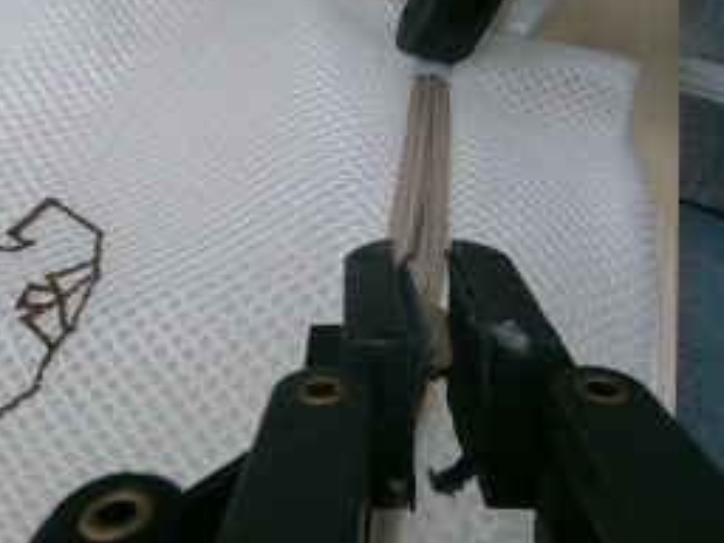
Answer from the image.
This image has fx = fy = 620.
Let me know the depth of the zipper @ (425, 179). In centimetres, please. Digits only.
18.8

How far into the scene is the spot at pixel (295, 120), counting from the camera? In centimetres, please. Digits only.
19.4

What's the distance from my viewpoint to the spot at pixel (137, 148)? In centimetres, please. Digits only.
18.6

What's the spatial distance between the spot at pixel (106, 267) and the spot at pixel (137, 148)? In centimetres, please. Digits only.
4.0

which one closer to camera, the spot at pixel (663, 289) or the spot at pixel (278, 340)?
spot at pixel (278, 340)

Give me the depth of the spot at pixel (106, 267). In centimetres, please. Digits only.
16.8

